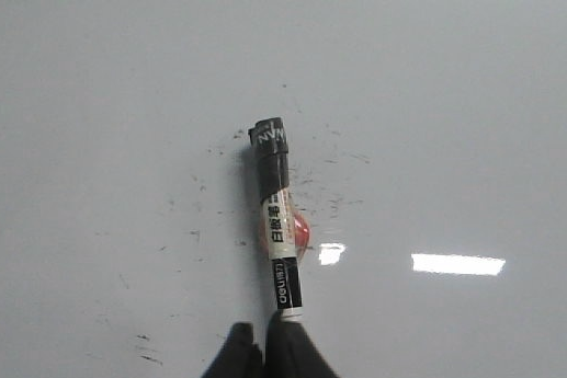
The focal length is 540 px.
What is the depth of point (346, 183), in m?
0.324
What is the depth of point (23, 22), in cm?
33.6
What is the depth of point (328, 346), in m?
0.313
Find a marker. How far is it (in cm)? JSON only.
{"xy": [267, 136], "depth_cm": 29.5}
